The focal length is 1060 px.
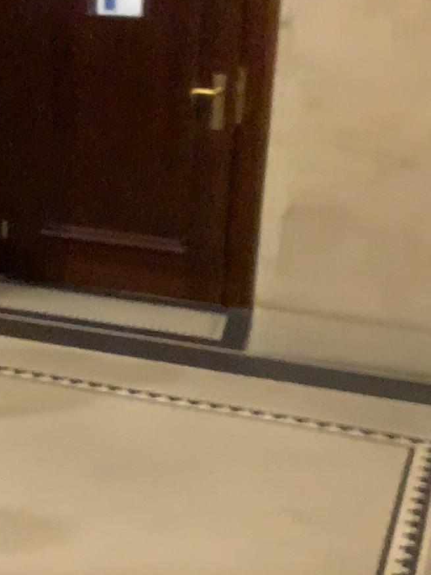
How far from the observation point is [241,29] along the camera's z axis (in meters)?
4.74

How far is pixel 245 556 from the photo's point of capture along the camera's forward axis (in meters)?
2.87

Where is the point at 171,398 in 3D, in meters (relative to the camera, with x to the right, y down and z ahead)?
(-0.16, 0.41, 3.93)

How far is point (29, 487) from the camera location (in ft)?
10.4

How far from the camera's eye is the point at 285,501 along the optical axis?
3.21 m

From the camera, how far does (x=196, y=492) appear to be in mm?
3235

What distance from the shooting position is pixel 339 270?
4319mm

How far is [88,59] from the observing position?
5.02m

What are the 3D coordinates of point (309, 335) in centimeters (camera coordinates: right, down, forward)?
(39, 20, 442)

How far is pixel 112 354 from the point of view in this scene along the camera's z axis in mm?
4347

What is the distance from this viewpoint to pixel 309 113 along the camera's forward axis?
13.8ft
